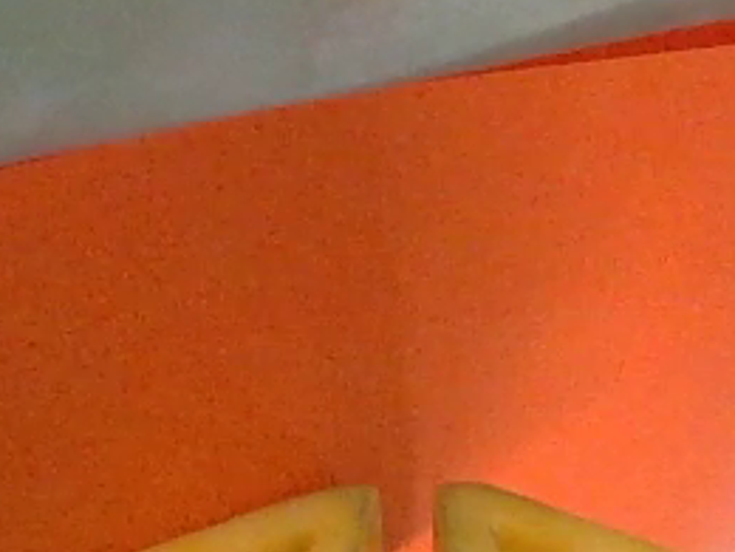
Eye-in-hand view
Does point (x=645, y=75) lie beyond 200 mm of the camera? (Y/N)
N
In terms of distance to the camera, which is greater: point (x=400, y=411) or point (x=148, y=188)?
point (x=400, y=411)
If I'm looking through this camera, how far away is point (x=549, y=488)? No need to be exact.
109 mm
